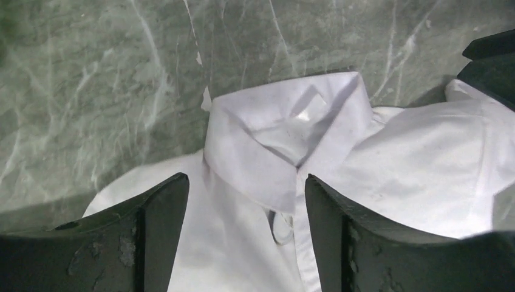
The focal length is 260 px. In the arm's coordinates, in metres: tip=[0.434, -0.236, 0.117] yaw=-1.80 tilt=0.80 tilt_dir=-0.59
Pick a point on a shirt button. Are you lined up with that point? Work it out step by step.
Shirt button: at (281, 233)
Spot straight below the gripper: (220, 156)
Gap right in the picture: about 0.068 m
Gap up in the picture: about -0.089 m
Picture right, in the arm's axes = (cos(yaw), sin(yaw)) = (cos(-1.80), sin(-1.80)) = (-0.227, -0.974)
Picture up, in the arm's axes = (-sin(yaw), cos(yaw)) = (0.974, -0.227)
Move = gap right * picture right + gap up * picture up = 0.068 * (-0.227, -0.974) + (-0.089) * (0.974, -0.227) = (-0.102, -0.046) m
Target = tip + move = (0.434, -0.236) + (-0.102, -0.046) = (0.332, -0.282) m
Length of the move = sqrt((-0.102)^2 + (-0.046)^2) = 0.112 m
Lined up (within 0.02 m)? 0.112 >= 0.02, so no
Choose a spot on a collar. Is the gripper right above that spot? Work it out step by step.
Collar: at (247, 109)
Spot straight below the gripper: (220, 156)
Gap right in the picture: about 0.028 m
Gap up in the picture: about 0.038 m
Picture right, in the arm's axes = (cos(yaw), sin(yaw)) = (cos(-1.80), sin(-1.80)) = (-0.227, -0.974)
Picture up, in the arm's axes = (-sin(yaw), cos(yaw)) = (0.974, -0.227)
Move = gap right * picture right + gap up * picture up = 0.028 * (-0.227, -0.974) + 0.038 * (0.974, -0.227) = (0.031, -0.036) m
Target = tip + move = (0.434, -0.236) + (0.031, -0.036) = (0.465, -0.272) m
Length of the move = sqrt(0.031^2 + (-0.036)^2) = 0.048 m
Lined up (within 0.02 m)? 0.048 >= 0.02, so no
